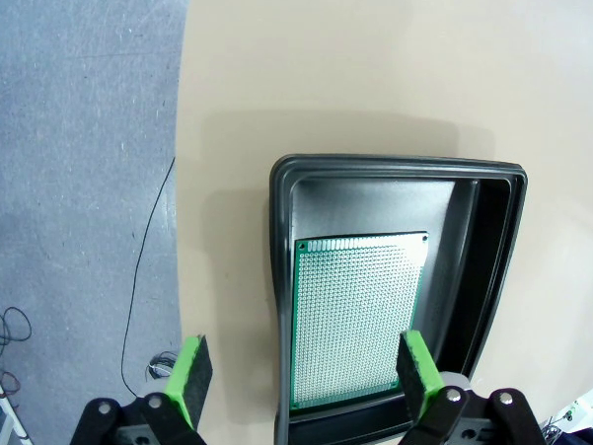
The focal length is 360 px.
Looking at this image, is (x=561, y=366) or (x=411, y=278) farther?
(x=561, y=366)

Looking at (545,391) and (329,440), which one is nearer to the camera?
(329,440)

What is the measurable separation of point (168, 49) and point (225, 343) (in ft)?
3.04

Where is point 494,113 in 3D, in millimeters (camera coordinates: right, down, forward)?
(121, -67, 187)

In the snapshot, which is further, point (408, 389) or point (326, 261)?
point (326, 261)

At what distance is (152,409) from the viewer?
0.09 metres

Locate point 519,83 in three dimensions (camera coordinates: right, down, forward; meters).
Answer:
(0.143, -0.091, 0.186)

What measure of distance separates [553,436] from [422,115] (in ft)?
3.71

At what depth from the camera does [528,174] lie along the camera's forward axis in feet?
0.69

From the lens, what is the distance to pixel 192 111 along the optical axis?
145 millimetres

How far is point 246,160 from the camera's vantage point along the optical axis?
0.16m

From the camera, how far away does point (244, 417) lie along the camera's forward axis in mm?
208

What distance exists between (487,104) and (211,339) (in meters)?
0.21

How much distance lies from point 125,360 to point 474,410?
132.4cm

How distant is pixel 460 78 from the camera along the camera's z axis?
17.4 cm

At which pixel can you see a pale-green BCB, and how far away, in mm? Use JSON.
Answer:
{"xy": [353, 322], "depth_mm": 204}

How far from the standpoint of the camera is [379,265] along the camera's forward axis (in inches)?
7.69

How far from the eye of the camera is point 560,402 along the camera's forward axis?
1.239ft
